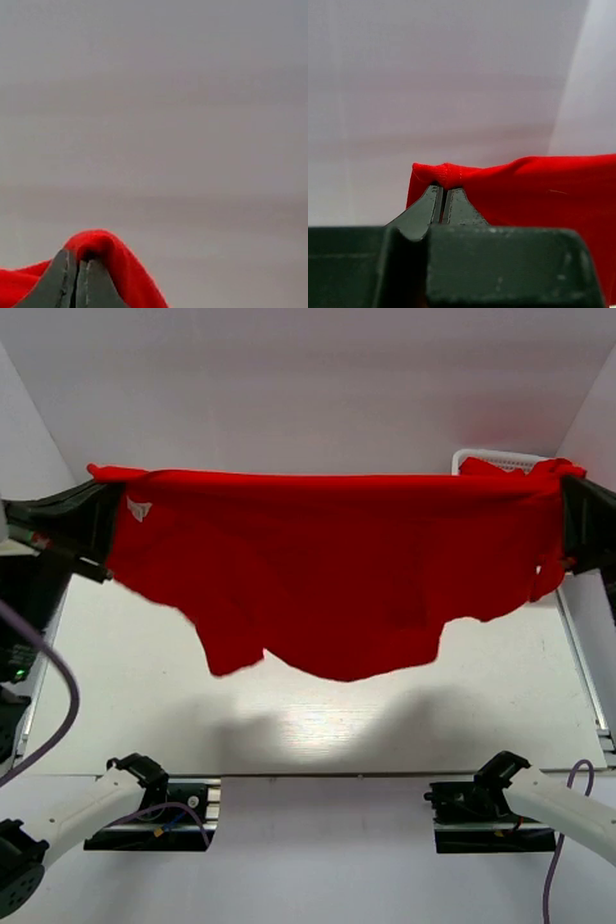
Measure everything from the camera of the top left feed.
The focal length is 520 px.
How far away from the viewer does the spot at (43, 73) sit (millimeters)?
821 mm
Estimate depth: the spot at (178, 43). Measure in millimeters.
747 mm
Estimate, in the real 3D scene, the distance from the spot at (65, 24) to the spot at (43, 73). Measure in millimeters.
86 mm
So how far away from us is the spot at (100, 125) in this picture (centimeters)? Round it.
82 cm
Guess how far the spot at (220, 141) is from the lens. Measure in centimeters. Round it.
77 cm
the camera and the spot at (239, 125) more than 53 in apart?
no
